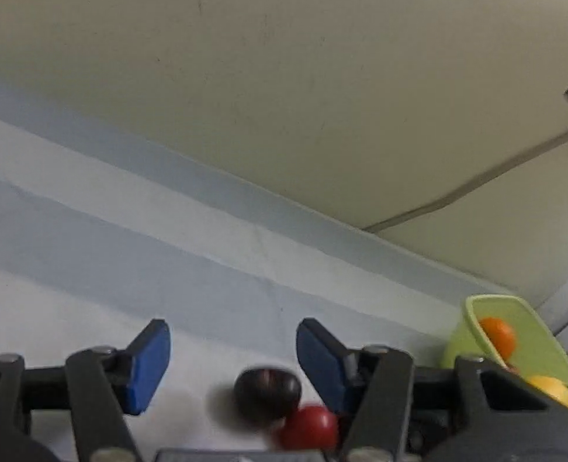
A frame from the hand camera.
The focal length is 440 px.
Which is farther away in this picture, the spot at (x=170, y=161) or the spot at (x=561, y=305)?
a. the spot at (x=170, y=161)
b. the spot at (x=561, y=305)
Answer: b.
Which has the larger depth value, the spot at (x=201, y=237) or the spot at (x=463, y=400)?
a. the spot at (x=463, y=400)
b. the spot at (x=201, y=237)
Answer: b.
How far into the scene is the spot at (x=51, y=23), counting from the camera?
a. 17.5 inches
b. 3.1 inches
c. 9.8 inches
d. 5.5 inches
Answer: c.
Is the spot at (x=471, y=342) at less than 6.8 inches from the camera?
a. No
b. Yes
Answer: a.
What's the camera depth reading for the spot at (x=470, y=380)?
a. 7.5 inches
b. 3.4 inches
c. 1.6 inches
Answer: b.
